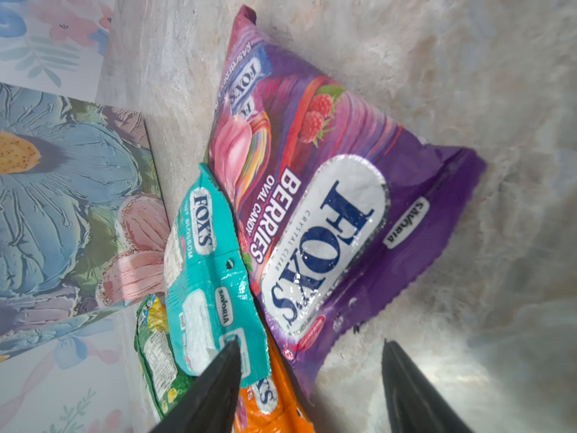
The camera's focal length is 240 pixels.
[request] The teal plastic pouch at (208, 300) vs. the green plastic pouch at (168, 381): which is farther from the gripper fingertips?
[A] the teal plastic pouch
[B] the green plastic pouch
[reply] [B]
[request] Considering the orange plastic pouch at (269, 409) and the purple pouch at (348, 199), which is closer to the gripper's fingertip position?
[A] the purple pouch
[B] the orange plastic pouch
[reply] [A]
